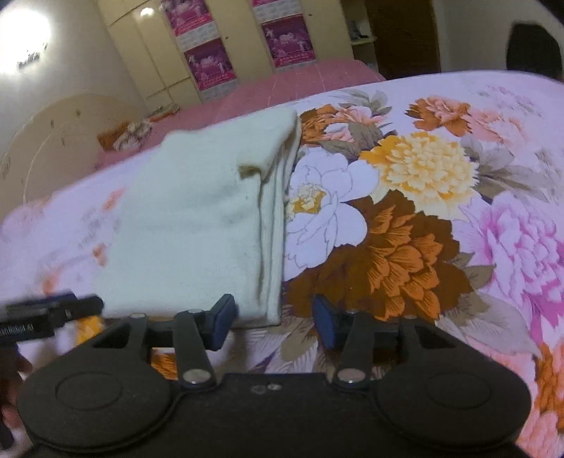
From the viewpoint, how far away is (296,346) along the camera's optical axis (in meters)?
0.142

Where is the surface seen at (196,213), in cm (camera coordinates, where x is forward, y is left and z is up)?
(21.7, 7.0, 2.5)

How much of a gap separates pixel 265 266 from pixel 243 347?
54 millimetres

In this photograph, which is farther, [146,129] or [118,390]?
[146,129]

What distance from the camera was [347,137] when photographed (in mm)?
269

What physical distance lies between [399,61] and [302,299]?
3.378 metres

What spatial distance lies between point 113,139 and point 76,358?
7.000 ft

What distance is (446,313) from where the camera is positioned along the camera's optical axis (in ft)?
0.403

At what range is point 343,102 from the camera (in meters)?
0.334

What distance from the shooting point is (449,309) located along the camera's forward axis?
124 mm

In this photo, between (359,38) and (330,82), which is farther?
(359,38)

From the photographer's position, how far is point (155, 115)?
2.153 m

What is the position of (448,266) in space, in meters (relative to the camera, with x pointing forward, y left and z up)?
(0.142, -0.108, -0.014)

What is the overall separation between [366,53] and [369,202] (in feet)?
10.003

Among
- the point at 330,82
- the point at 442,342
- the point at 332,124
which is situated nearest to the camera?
the point at 442,342

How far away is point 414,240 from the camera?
0.162 m

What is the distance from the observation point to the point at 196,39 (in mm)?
1783

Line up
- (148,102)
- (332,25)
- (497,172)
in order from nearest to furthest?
(497,172) → (332,25) → (148,102)

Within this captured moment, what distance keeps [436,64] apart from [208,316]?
372.9cm

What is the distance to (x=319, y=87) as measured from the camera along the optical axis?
3.798ft

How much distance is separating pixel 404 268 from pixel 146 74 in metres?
2.845

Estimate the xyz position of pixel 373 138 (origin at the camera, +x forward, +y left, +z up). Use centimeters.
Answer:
(25.5, -10.3, 11.3)

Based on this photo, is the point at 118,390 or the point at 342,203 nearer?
the point at 118,390
